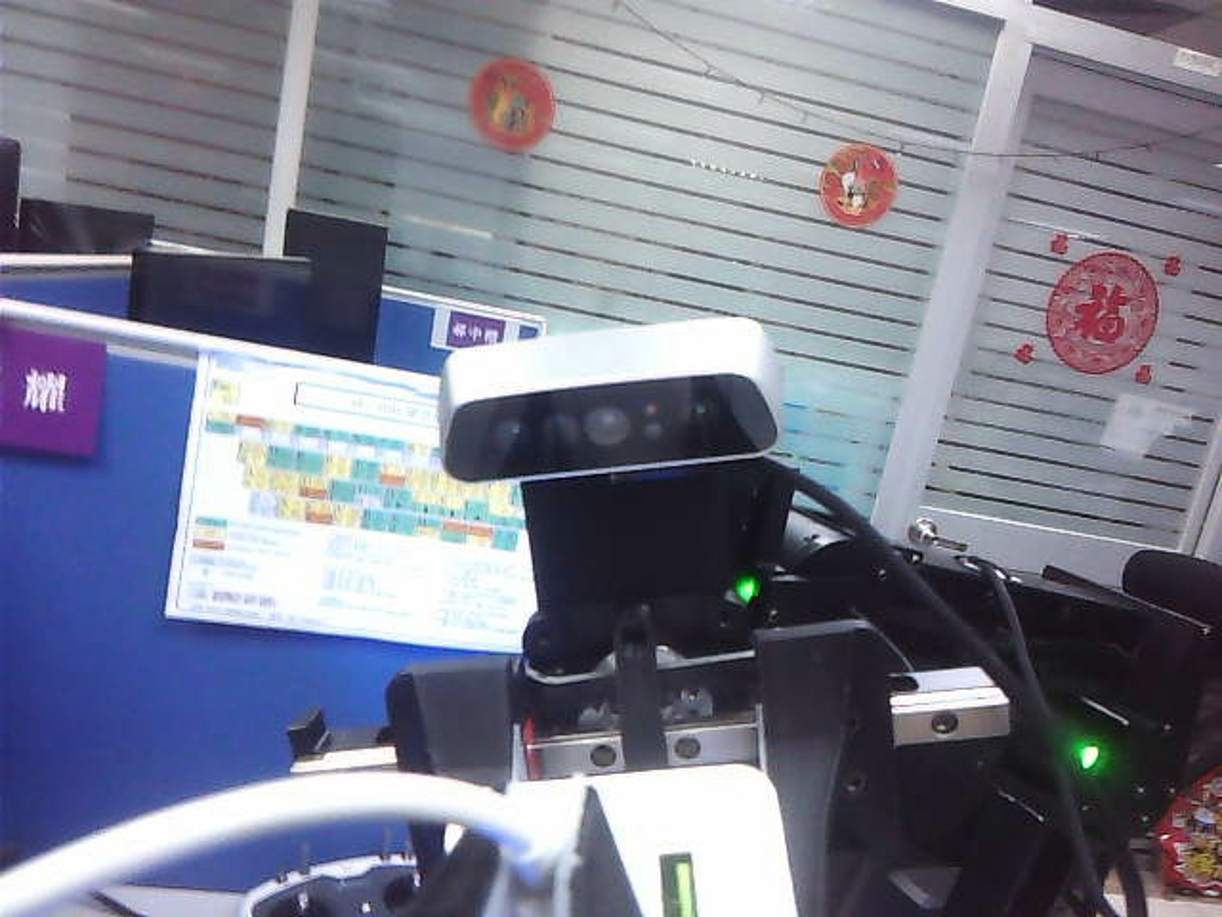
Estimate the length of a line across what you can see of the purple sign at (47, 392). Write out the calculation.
Actual size ~ 7.4 cm
Opposite edges: (41, 449), (54, 337)
Size in the image = sqrt((54 - 41)**2 + (449 - 337)**2) = 113 px
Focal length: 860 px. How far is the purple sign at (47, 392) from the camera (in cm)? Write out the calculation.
Distance from the camera = focal length * actual size / size in the image = 860 * 7.4 / 113 = 56.3 cm
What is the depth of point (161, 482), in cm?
58.7
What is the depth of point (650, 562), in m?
0.207
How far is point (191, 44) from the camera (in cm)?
139.1
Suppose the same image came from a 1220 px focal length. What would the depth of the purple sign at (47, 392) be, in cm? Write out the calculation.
Distance from the camera = focal length * actual size / size in the image = 1220 * 7.4 / 113 = 79.9 cm
